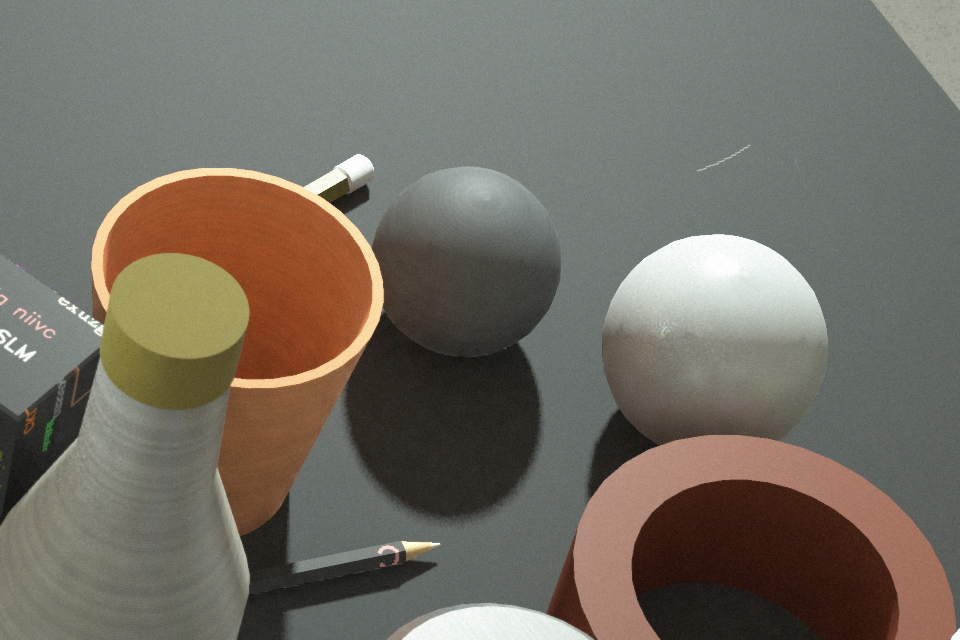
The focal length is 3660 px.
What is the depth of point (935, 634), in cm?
100.4
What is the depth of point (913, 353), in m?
1.14
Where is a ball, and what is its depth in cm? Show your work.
Pixel: (714, 342)
Opposite edges: (602, 343), (826, 334)
Apparent span = √((826 - 602)² + (343 - 334)²) = 224 px
Physical span ≈ 6.5 cm
Depth = focal length · physical span / apparent span = 3660 · 6.5 / 224 = 106.2 cm
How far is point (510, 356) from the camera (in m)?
1.11
